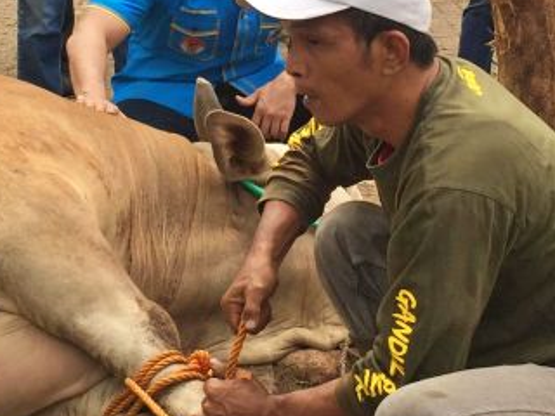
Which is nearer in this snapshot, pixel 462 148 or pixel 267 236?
pixel 462 148

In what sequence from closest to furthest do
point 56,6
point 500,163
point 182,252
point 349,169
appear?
point 500,163, point 349,169, point 182,252, point 56,6

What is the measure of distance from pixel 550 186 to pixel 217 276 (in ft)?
5.47

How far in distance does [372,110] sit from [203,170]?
1.58m

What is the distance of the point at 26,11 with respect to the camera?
6.33 m

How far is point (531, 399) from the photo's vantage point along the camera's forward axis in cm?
304

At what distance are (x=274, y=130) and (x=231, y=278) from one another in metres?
0.86

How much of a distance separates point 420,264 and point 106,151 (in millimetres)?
1678

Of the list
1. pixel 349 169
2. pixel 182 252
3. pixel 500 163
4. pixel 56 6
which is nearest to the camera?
pixel 500 163

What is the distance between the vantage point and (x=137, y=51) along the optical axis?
18.3 ft

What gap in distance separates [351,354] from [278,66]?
5.49ft

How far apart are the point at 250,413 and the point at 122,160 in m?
1.36

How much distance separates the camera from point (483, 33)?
7.12m

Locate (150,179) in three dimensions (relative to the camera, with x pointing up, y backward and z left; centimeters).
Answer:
(9, -448, 39)

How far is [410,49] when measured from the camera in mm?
3081

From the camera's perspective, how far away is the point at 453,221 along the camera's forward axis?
287 centimetres

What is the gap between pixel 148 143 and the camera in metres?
4.57

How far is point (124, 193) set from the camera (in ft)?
14.2

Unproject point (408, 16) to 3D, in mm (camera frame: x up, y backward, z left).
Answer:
(400, -3088, -273)

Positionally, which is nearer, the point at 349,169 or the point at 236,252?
the point at 349,169

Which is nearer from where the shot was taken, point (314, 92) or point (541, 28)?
point (314, 92)

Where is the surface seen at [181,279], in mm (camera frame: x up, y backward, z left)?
(-217, -4447, 290)

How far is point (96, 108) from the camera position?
15.0 ft
